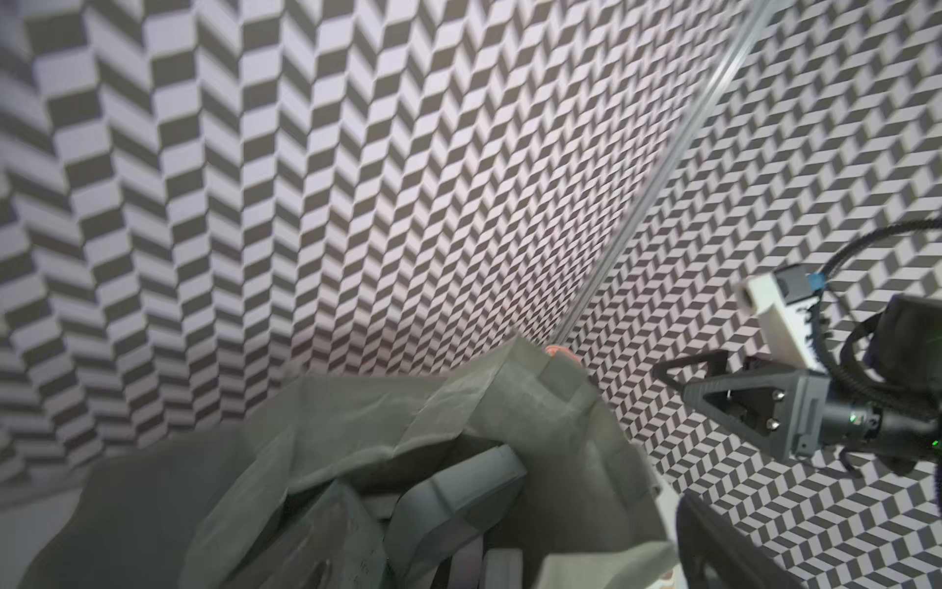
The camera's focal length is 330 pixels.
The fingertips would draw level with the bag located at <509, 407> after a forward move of 19.9 cm.
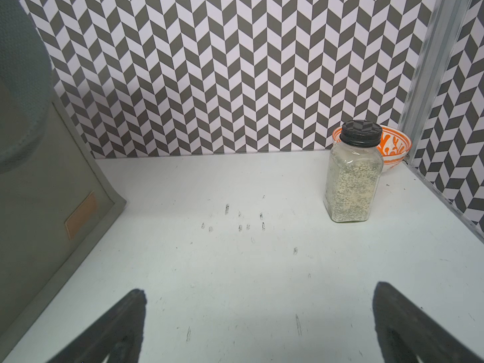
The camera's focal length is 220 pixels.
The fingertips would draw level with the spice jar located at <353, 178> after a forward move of 16.8 cm.
